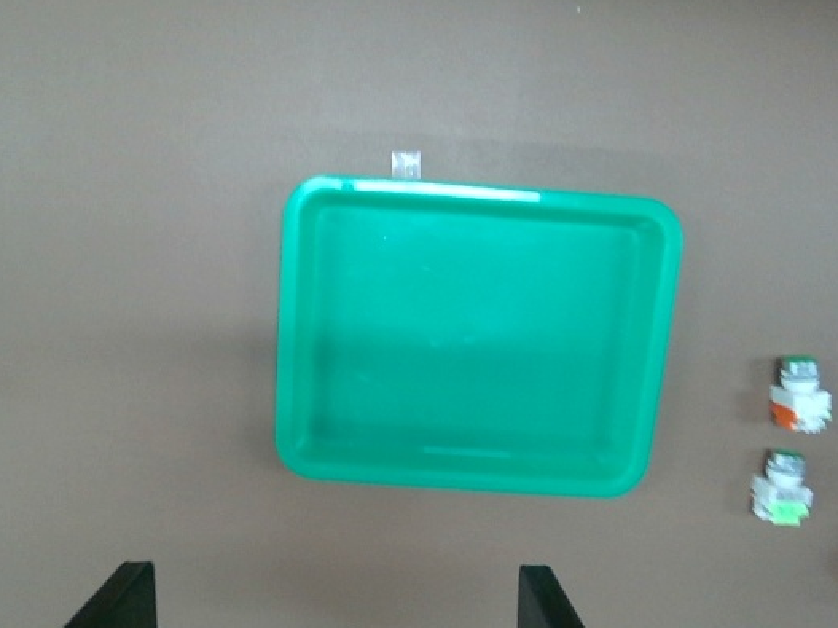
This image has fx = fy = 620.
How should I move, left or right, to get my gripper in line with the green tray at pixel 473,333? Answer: Right
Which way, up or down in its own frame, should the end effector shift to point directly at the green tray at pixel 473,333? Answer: Up
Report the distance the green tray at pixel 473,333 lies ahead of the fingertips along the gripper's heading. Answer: 0.402 m
